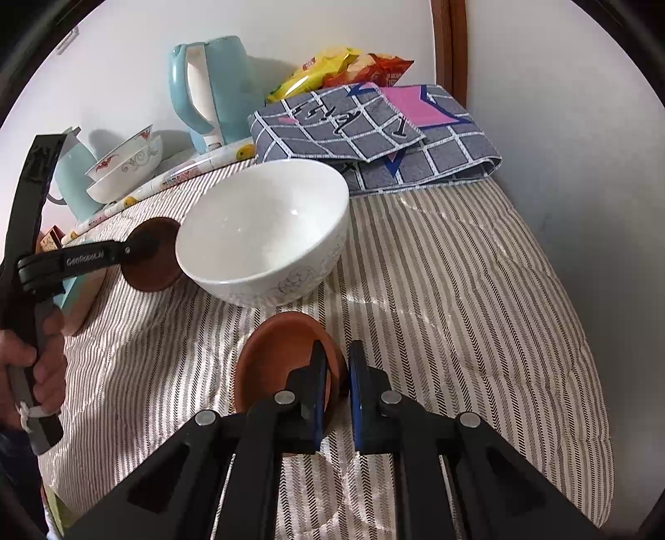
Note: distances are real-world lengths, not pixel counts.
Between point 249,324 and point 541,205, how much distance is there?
0.41 m

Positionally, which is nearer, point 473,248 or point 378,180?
point 473,248

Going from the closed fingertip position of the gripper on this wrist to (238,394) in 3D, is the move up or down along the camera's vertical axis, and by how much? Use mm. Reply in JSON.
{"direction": "down", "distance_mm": 23}

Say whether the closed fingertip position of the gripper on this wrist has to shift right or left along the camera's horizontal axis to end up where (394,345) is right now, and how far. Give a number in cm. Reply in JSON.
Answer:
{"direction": "right", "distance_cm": 3.4}

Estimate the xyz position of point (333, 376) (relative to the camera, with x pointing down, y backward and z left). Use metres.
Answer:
(0.040, -0.105, 0.002)

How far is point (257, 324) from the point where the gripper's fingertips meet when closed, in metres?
0.07

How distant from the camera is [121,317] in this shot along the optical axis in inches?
7.75

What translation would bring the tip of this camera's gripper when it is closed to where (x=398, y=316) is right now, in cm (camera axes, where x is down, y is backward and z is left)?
(-1.4, -3.4, -3.9)

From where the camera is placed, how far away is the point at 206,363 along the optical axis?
16.1 cm

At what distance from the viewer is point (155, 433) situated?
12.8 centimetres

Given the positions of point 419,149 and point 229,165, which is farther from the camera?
point 229,165

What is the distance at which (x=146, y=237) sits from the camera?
0.17 m

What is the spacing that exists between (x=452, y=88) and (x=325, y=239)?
518 mm

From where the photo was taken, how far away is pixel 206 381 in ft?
0.50

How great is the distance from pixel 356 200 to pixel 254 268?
117 mm

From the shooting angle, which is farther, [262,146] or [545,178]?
[545,178]

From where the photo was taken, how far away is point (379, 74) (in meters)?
0.27

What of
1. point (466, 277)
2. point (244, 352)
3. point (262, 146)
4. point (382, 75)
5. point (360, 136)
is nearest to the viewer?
point (244, 352)

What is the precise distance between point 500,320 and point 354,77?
1.077 feet

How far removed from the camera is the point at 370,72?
0.25m

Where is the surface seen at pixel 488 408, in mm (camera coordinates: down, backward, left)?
(75, -119, -89)

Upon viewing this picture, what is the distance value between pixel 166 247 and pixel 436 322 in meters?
0.22

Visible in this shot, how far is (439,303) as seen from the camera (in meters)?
0.17

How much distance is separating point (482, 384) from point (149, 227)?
0.930 ft

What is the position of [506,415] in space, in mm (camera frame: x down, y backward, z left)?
(80, -114, -101)

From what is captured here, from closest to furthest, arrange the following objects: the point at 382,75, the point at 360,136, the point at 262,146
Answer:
the point at 262,146
the point at 360,136
the point at 382,75

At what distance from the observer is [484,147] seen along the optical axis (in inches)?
8.12
